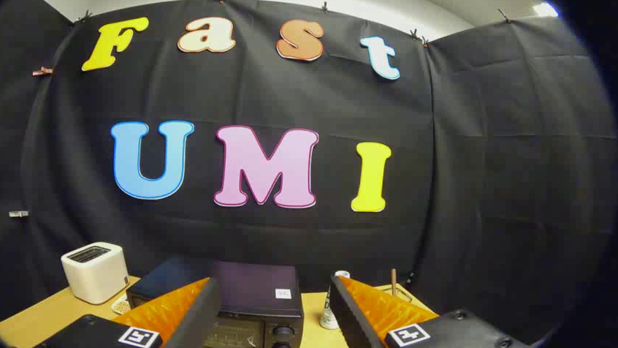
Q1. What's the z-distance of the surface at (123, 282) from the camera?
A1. The depth is 48.9 cm.

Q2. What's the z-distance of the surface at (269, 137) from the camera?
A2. The depth is 82.3 cm.

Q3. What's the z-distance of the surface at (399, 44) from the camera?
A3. The depth is 104.9 cm.

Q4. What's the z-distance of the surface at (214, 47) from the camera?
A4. The depth is 77.2 cm.

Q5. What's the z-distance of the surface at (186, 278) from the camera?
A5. The depth is 40.0 cm.

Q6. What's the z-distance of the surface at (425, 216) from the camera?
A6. The depth is 101.6 cm.

